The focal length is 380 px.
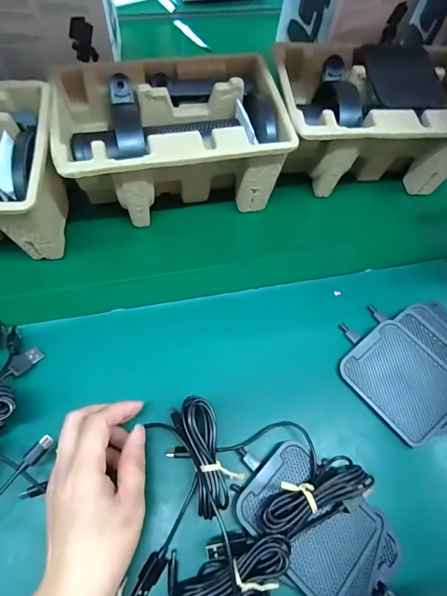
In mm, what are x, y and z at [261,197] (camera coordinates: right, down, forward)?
(43, -114, 430)

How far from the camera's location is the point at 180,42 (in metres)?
0.590

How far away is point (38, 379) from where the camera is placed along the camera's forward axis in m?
0.344

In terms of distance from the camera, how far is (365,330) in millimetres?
382

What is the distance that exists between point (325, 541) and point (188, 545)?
108mm

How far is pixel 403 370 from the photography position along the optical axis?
357 mm

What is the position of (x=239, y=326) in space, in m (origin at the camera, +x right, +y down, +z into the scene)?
(0.017, 0.031, 0.404)

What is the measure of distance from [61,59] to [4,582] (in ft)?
1.844

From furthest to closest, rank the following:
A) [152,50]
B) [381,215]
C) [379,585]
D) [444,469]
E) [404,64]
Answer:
[152,50] > [381,215] > [404,64] > [444,469] > [379,585]

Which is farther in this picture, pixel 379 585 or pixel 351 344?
pixel 351 344

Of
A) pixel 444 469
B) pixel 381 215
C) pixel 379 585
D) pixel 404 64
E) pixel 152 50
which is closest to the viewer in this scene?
pixel 379 585

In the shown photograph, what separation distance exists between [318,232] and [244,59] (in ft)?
0.740

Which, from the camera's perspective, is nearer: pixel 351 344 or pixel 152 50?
pixel 351 344

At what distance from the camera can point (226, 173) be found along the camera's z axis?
0.421 meters

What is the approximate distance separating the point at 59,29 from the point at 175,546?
0.570m

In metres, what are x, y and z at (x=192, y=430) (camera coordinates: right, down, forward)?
(-0.025, 0.108, 0.306)

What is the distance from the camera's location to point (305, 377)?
381mm

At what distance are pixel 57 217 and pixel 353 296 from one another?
1.051 feet

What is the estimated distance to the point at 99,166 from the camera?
12.87 inches

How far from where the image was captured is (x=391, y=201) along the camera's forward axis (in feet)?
1.618

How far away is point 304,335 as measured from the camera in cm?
39.4

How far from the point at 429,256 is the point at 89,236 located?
1.401ft
